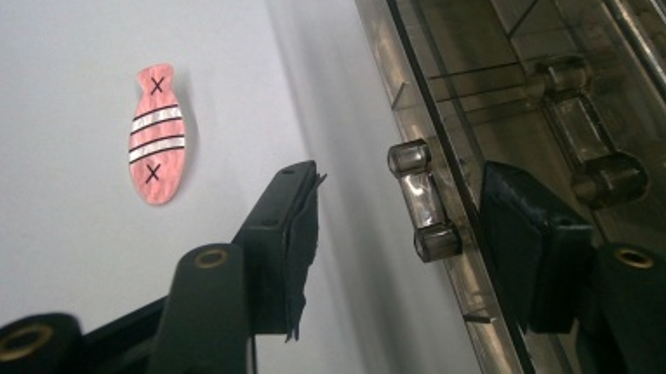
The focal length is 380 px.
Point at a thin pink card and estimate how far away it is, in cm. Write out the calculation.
Pixel: (157, 127)
Opposite edges: (156, 65), (156, 204)
Apparent size = 204 − 65 = 139 px
True size ≈ 5.7 cm
Depth = focal length × true size ÷ apparent size = 380 × 5.7 ÷ 139 = 15.6 cm
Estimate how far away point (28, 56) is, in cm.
16.2
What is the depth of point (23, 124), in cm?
15.2
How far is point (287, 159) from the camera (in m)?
0.16
